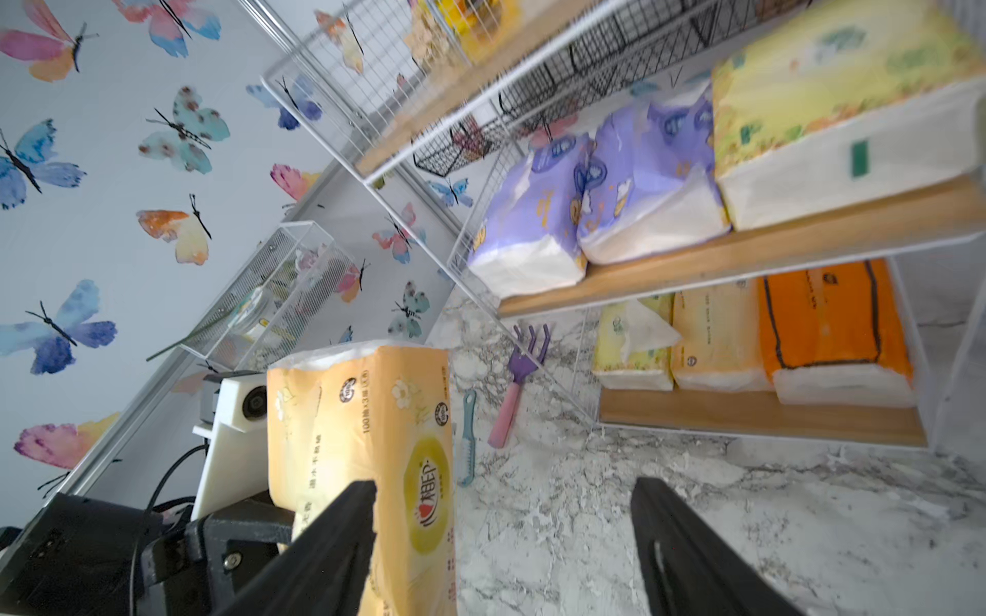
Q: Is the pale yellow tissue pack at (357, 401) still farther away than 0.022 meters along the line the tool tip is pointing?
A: yep
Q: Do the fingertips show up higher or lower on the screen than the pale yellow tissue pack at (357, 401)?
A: lower
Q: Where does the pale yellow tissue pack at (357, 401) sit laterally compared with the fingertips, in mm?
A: left 59
